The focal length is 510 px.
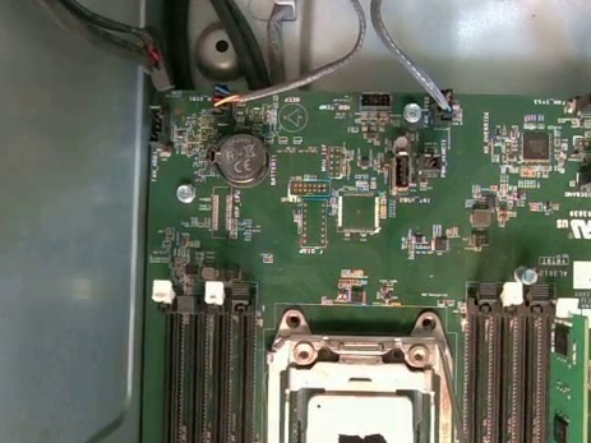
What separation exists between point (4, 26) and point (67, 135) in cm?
3.7

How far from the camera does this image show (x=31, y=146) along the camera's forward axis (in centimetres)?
14.5

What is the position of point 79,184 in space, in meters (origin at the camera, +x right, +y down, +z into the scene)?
(-0.070, -0.012, 0.171)

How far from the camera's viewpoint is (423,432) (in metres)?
0.200

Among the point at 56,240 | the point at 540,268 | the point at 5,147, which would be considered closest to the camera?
the point at 5,147

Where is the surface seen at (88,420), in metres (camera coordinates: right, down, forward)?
(-0.070, 0.068, 0.174)

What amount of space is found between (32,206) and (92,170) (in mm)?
36

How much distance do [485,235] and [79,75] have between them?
0.527 ft

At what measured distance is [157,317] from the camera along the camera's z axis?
212mm

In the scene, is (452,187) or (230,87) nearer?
(452,187)

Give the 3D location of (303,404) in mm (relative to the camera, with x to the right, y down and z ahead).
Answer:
(3, 74, 202)

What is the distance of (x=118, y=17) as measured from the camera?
192mm

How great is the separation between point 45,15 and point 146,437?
6.28 inches

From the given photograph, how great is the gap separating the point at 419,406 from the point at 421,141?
4.30 inches

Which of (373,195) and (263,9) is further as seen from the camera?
(263,9)

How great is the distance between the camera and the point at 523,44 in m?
0.222

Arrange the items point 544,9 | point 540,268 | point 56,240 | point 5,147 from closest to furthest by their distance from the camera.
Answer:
point 5,147
point 56,240
point 540,268
point 544,9

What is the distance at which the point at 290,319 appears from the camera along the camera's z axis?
0.208m

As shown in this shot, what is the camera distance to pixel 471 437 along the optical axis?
0.642 ft

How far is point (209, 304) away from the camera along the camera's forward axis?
0.647 ft

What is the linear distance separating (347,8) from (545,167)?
4.44 inches

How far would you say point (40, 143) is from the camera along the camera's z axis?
149 millimetres

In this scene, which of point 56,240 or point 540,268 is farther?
point 540,268
